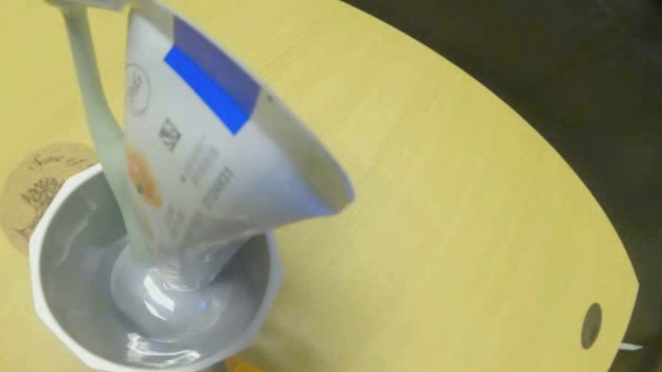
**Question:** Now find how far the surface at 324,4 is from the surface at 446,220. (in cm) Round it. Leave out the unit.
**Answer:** 30

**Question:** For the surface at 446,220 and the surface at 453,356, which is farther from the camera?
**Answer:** surface at 446,220

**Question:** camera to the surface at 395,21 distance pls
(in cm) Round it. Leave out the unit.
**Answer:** 42

